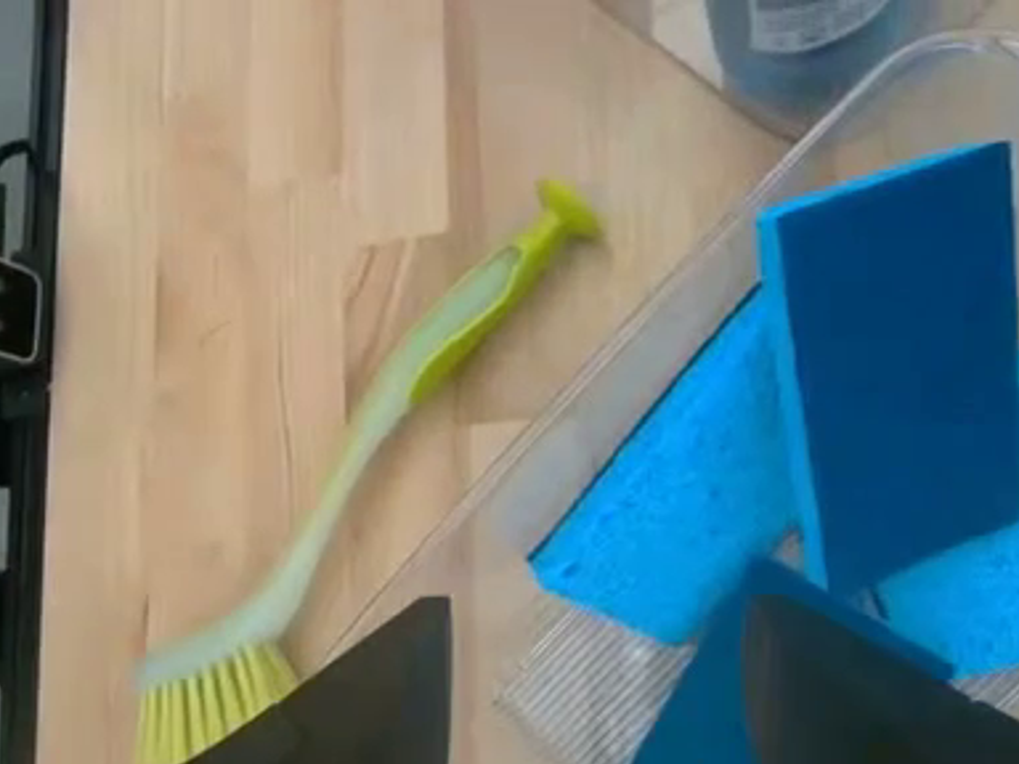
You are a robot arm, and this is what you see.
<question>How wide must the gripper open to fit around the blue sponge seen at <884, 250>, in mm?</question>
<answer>62 mm</answer>
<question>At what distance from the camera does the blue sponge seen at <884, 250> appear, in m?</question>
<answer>0.201 m</answer>
